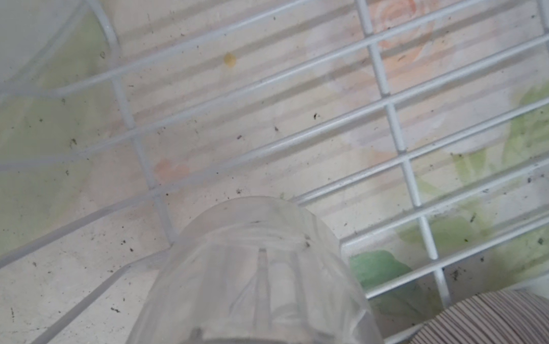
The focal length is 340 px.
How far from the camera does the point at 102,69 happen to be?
0.533 ft

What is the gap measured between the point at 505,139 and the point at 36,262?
0.820 ft

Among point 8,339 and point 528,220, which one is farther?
point 528,220

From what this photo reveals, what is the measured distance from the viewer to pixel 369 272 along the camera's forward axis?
186mm

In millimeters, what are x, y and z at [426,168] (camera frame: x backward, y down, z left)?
(-187, -1, -80)

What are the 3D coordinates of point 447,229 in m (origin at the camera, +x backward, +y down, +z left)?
(-0.190, 0.029, -0.093)

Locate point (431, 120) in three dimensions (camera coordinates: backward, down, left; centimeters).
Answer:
(-18.6, -2.4, -8.2)

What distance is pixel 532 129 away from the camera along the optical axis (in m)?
0.194

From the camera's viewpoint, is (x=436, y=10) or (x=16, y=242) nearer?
(x=16, y=242)

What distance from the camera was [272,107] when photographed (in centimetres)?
17.4

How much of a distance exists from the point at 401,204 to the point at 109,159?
15.1 cm

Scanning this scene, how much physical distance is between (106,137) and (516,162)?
215mm

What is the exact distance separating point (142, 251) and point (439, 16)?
0.188 meters

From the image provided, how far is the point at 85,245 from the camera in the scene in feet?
0.542

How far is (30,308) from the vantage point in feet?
0.535

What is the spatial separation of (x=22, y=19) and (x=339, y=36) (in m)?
0.150

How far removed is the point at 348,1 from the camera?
6.97 inches

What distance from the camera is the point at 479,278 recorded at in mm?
195

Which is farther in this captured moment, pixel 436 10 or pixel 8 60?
pixel 436 10

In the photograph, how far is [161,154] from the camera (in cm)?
16.8

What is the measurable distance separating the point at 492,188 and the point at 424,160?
42mm
